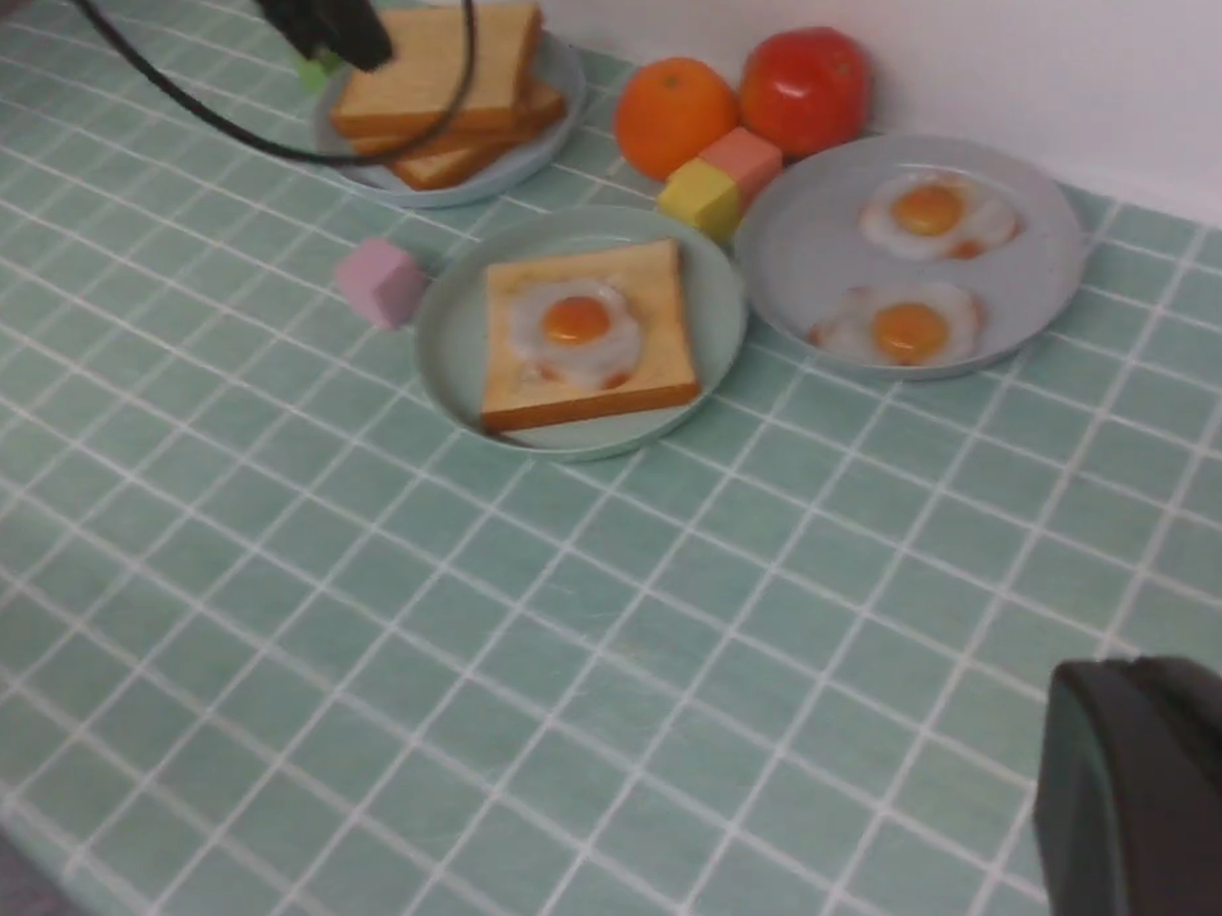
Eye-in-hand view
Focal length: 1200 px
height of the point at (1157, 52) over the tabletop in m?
0.096
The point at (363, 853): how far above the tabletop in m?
0.000
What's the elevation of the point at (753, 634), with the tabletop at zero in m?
0.000
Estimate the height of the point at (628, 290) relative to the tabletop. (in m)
0.022
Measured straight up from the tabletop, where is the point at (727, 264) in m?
0.022
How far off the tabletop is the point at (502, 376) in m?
0.022
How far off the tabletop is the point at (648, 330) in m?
0.022
